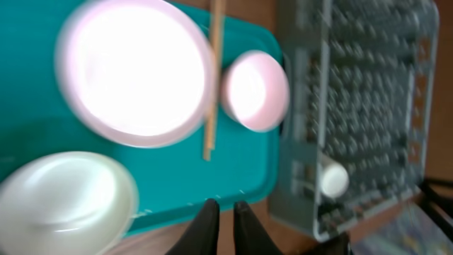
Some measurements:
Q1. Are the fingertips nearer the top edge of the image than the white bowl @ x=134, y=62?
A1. No.

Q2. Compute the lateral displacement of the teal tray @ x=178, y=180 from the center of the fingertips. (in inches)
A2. Best guess: 2.8 inches left.

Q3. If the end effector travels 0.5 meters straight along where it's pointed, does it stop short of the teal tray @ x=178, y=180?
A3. no

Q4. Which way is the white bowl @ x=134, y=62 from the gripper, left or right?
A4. Pretty sure it's left.

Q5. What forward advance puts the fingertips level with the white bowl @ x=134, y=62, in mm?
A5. I'd say 226 millimeters.

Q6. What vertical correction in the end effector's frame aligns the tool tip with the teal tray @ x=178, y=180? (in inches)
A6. The gripper should go 5.8 inches down.

